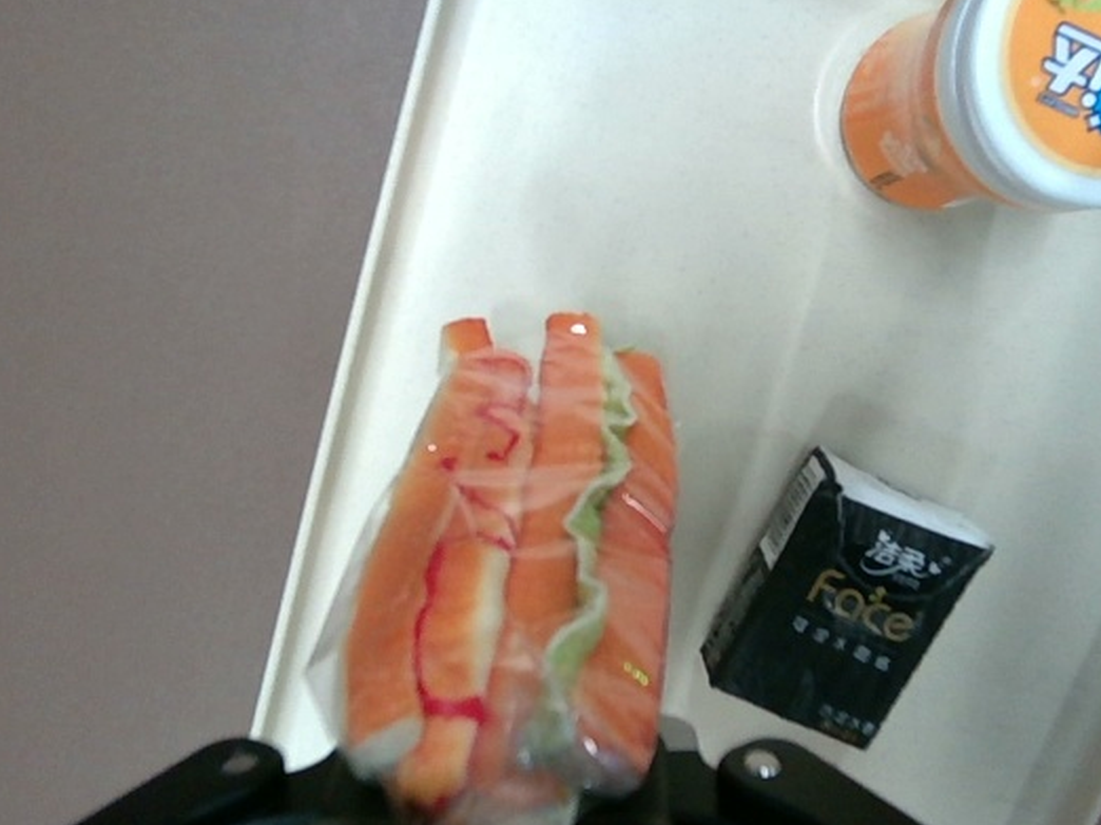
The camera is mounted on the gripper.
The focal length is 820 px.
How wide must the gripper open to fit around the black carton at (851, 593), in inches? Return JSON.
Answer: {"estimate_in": 2.1}
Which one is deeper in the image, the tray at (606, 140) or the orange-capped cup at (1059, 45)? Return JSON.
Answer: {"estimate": "tray"}
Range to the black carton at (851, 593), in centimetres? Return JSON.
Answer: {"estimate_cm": 22.2}
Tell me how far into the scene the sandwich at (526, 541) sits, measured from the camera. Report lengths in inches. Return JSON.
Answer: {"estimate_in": 4.7}
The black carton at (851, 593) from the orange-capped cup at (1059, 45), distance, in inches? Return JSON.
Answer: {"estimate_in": 5.6}
